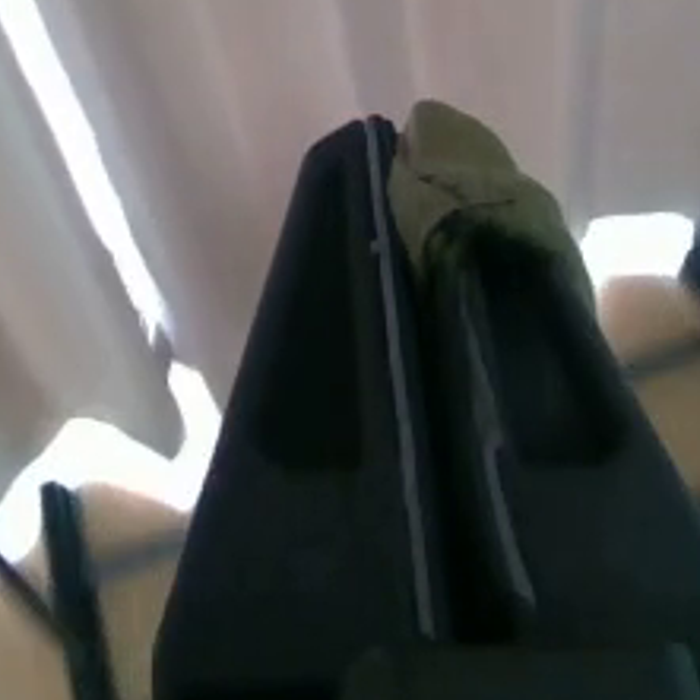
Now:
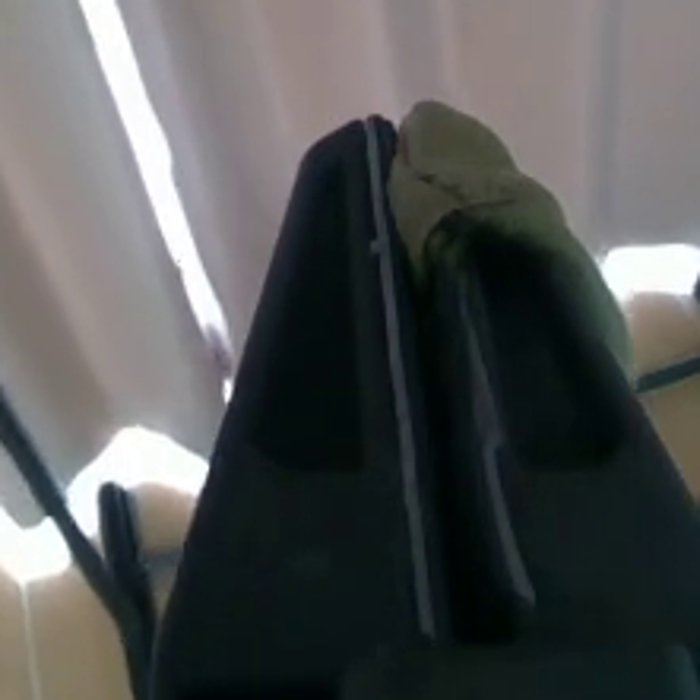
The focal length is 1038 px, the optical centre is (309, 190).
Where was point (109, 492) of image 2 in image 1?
[50, 492]
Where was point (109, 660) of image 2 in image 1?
[52, 671]
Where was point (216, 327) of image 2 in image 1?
[157, 314]
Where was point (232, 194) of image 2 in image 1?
[167, 170]
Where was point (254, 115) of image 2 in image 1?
[194, 95]
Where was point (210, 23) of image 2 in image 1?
out of view
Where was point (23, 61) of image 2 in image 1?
out of view
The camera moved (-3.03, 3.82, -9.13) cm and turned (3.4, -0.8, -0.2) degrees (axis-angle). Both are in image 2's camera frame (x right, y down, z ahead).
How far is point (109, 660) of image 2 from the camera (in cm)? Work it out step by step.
In image 1: (52, 671)
Lens distortion: too large to triangulate
Depth by eye ≈ 105.0 cm
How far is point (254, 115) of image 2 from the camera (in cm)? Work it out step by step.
In image 1: (194, 95)
Lens distortion: small
With the camera's turn undone = (194, 95) rotated by (-3.4, 0.8, 0.2) degrees = (209, 157)
Shift in x = 209 − 254 = -45 px
Pixels from centre = 209 − 309 = -100 px
Depth = (focal length × move right − pixels from centre × move ahead) / shift = (1038 × (-3.03) − (-100) × (-9.13)) / (-45) = (-3145.14 − 913) / (-45) = -4058.14 / (-45) = 90.2 cm
